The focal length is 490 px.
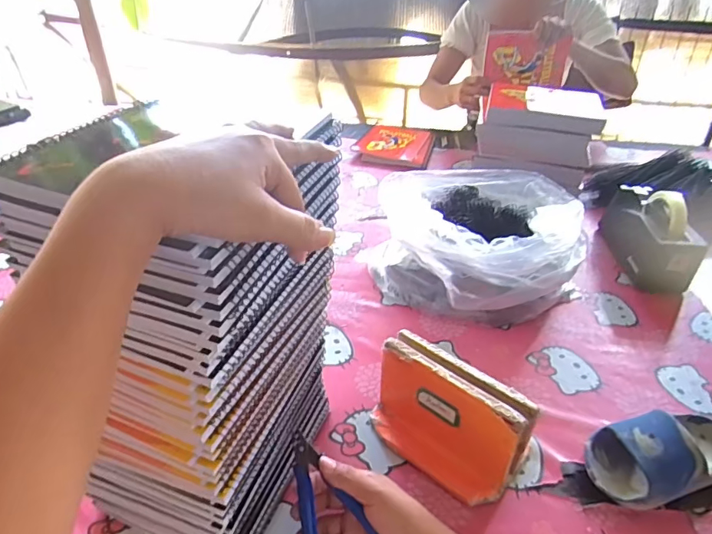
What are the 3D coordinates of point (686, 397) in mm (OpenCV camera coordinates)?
(411, 162, 607)

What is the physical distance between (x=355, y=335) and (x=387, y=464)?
0.197 m

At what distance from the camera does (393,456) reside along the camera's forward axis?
52.6cm

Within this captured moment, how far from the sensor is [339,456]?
0.523 meters

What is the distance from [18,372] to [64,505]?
0.062 m

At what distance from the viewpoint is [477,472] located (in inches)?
19.09

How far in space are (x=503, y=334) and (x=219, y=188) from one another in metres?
0.551

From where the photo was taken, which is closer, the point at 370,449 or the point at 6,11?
the point at 370,449

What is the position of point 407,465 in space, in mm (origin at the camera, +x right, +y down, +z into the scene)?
(55, 210, 518)

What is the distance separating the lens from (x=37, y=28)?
1.890m

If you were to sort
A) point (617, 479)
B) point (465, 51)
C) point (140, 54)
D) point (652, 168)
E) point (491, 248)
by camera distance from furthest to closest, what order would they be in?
point (140, 54) > point (465, 51) > point (652, 168) > point (491, 248) > point (617, 479)

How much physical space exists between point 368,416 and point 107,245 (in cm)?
41.4

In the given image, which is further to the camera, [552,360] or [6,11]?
[6,11]

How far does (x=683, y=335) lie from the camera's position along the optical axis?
0.702 meters

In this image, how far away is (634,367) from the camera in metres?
0.643

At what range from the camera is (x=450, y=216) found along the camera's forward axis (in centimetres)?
69.4

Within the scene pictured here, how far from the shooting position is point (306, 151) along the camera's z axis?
0.322 metres

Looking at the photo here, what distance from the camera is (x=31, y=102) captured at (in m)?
1.959

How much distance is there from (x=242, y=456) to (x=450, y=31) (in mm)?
1433

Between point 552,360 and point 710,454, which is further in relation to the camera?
point 552,360

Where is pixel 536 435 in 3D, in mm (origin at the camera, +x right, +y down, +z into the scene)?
(204, 191, 553)

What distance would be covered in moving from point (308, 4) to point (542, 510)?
70.98 inches

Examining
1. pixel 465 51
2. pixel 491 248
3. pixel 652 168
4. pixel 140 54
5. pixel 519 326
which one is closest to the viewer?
pixel 491 248
